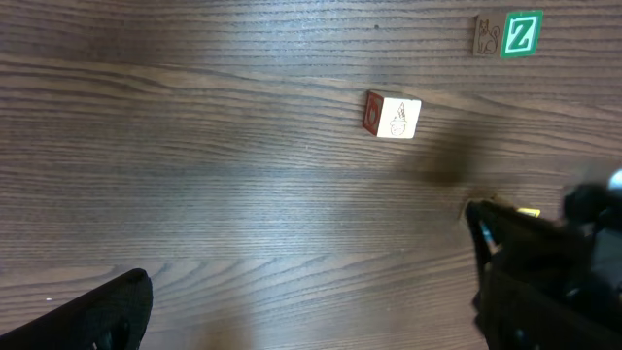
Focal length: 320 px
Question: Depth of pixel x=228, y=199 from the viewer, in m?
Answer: 0.260 meters

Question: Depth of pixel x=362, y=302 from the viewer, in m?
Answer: 0.346 meters

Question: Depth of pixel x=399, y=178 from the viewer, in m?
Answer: 0.289 meters

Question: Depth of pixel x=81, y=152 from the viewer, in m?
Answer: 0.219 meters

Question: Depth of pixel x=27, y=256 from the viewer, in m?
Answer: 0.240 meters

